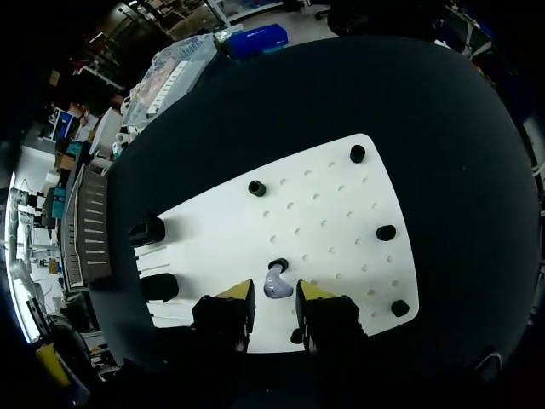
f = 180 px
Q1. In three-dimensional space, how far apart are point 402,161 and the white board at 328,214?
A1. 8.1 cm

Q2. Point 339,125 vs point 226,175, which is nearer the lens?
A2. Point 339,125

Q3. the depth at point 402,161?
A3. 11.9 cm

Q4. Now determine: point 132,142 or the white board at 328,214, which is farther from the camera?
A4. Point 132,142

